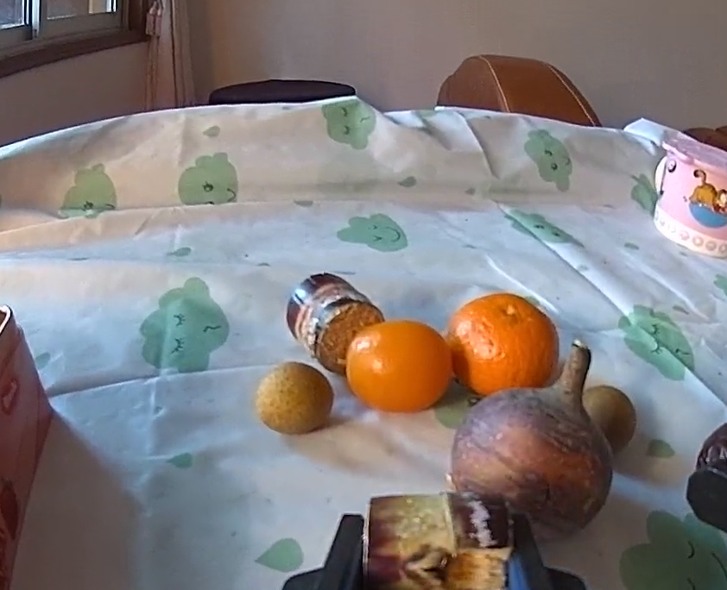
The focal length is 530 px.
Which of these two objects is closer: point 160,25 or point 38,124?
point 38,124

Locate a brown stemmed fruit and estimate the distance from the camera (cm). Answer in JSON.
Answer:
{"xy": [531, 457], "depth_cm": 12.9}

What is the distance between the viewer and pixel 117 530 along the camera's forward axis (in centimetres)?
14.2

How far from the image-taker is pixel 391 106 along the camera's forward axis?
2.438 m

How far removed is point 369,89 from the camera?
2405 millimetres

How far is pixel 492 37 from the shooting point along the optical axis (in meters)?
2.229

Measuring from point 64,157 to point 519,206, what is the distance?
1.187ft

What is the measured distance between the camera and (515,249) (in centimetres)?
33.6

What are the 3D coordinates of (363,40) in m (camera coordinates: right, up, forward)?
(-0.032, 1.204, 2.288)

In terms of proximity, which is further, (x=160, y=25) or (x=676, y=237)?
(x=160, y=25)

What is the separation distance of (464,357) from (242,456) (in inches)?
3.57

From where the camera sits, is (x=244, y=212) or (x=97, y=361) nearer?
(x=97, y=361)

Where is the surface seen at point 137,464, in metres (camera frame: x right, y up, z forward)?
(-0.081, -0.055, 0.166)

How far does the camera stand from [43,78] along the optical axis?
54.87 inches

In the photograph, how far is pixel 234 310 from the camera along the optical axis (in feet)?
0.830

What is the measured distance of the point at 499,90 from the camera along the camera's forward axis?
1.335 m

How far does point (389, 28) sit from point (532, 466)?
98.07 inches

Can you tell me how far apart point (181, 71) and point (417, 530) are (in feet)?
7.942

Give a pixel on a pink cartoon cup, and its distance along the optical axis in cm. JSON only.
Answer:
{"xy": [707, 200], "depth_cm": 37.0}
